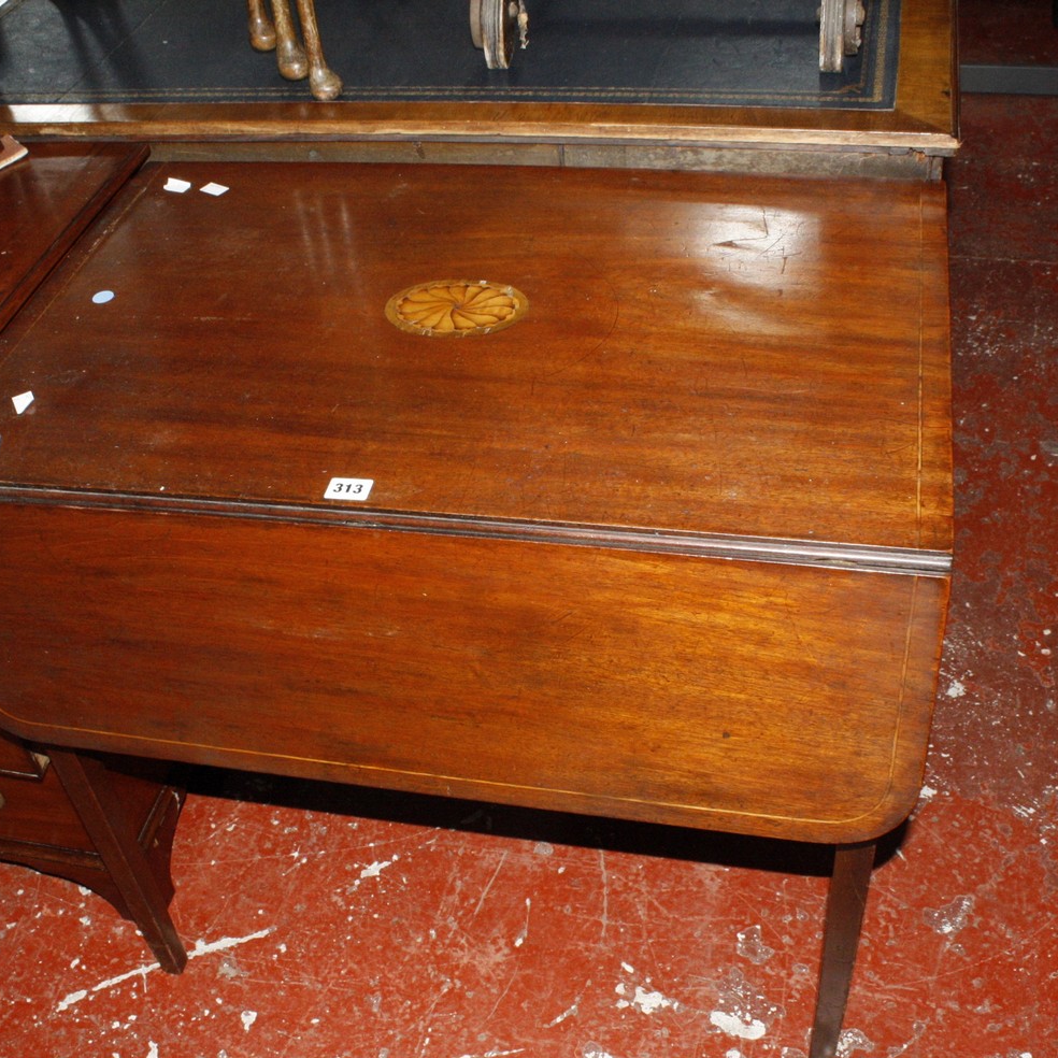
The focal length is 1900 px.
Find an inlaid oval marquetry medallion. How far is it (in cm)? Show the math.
Location: (456, 308)
Opposite edges: (386, 310), (527, 304)
Apparent size = √((527 - 386)² + (310 - 304)²) = 141 px
True size ≈ 12.0 cm
Depth = focal length × true size / apparent size = 1900 × 12.0 / 141 = 161.7 cm
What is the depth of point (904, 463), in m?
1.406
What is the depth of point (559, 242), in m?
1.675
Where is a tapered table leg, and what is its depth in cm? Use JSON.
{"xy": [839, 949], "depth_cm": 166.2}
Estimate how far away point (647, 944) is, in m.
1.930
